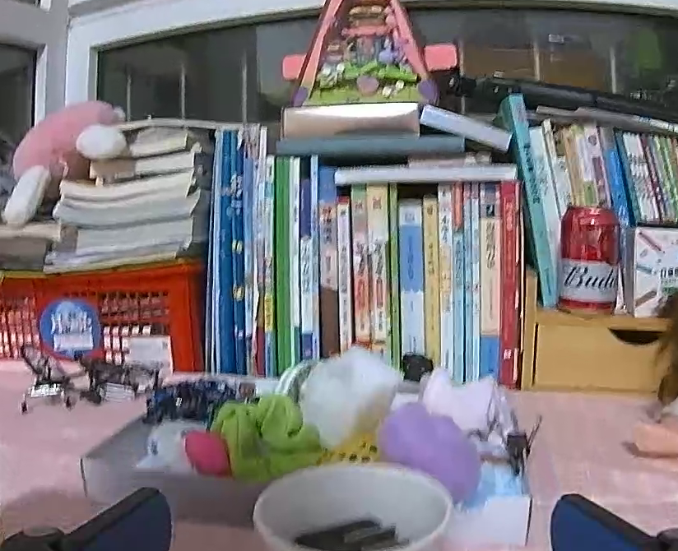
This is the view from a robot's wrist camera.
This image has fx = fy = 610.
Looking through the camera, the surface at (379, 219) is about 27 inches away.
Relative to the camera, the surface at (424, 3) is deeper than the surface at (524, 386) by 7 inches.
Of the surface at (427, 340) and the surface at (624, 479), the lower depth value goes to the surface at (624, 479).
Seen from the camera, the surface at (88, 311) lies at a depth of 29 inches.
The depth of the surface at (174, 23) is 36 inches.
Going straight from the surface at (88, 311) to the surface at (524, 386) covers 21 inches.
